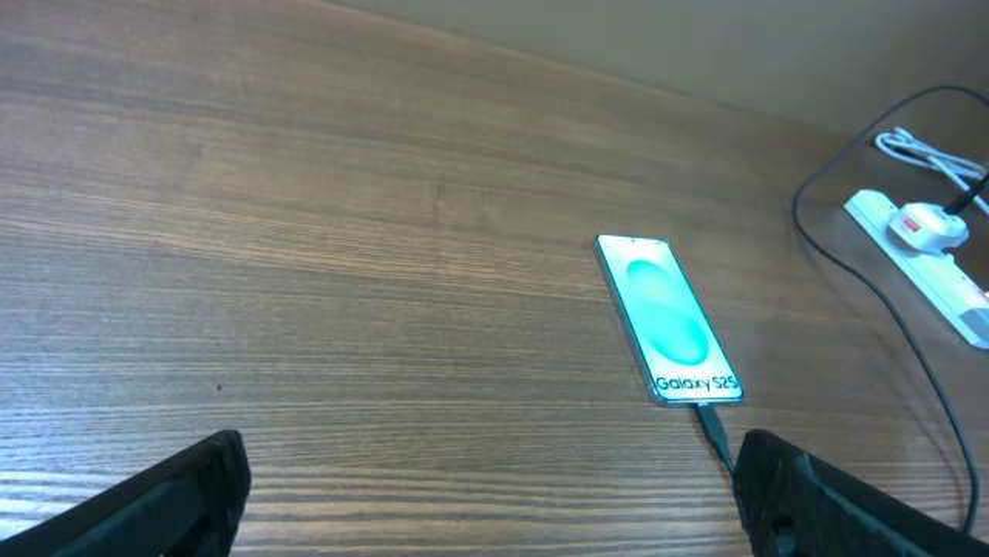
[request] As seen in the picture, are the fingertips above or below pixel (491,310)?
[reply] below
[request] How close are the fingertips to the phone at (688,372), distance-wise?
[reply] 26.8cm
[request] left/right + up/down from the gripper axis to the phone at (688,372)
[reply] 12.7cm to the right, 12.7cm down
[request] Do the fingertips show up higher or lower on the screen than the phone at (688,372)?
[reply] lower
